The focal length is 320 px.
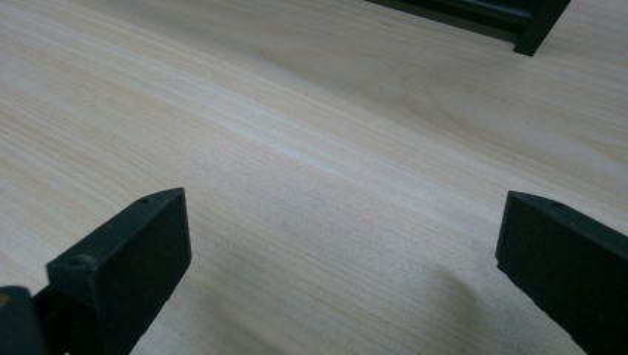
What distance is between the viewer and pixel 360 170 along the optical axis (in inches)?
5.11

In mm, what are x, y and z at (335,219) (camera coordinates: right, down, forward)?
(8, 16, 118)

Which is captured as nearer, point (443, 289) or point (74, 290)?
point (74, 290)

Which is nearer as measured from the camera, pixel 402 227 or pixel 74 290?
pixel 74 290

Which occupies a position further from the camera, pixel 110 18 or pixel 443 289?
pixel 110 18

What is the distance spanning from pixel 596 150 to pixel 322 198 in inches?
4.78

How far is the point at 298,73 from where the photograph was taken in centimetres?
16.2

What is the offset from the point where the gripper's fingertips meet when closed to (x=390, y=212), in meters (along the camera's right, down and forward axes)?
(0.020, 0.007, 0.007)

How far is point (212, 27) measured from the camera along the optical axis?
0.182 meters

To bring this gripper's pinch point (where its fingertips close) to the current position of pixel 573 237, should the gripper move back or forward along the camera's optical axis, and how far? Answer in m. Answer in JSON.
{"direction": "back", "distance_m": 0.046}

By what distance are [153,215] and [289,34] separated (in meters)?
0.142

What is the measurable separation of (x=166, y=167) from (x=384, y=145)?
0.296 feet

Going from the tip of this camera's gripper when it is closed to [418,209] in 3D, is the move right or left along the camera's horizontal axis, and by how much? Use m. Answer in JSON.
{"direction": "right", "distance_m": 0.031}

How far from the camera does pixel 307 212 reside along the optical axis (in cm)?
11.9

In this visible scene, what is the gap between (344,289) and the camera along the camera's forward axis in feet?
0.342

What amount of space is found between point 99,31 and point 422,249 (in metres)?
0.202

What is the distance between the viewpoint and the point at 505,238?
85 millimetres

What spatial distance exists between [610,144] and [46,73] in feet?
0.876

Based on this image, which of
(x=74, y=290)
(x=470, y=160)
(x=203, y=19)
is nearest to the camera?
(x=74, y=290)

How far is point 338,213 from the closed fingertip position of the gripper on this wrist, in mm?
10

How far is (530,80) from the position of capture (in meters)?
0.161

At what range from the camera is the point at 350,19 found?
0.617 ft

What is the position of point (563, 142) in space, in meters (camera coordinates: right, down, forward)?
(0.109, -0.015, 0.140)

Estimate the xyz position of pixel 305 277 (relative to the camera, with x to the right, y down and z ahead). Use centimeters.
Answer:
(-0.2, 3.3, 10.6)

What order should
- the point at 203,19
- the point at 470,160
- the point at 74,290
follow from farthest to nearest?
the point at 203,19 → the point at 470,160 → the point at 74,290

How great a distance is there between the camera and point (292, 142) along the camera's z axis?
0.137 meters

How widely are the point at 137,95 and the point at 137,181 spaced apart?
50 mm
